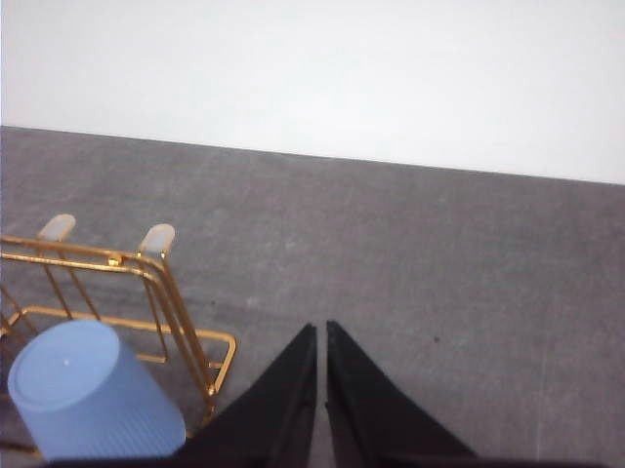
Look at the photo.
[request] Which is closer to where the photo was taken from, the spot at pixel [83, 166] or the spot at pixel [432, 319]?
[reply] the spot at pixel [432, 319]
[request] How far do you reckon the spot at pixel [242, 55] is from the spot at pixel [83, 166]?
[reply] 288 mm
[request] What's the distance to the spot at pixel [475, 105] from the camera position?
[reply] 572 mm
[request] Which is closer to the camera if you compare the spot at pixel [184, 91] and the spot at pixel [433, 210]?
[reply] the spot at pixel [433, 210]
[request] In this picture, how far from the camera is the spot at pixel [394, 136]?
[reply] 621 mm
